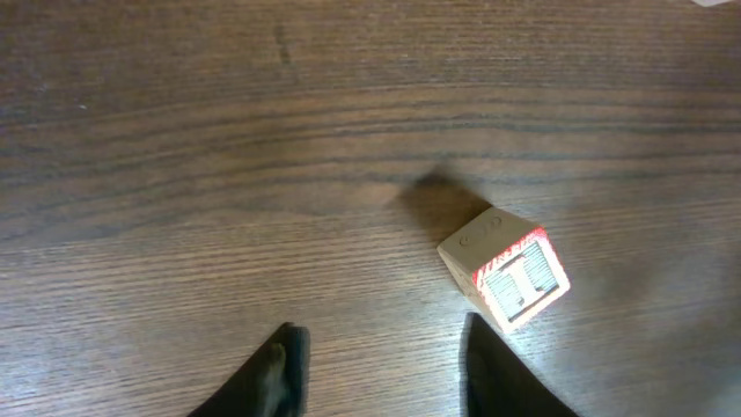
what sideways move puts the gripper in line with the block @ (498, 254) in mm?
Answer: right 44
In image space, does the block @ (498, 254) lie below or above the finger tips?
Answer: above
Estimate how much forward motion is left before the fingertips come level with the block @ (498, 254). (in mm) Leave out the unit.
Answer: 37
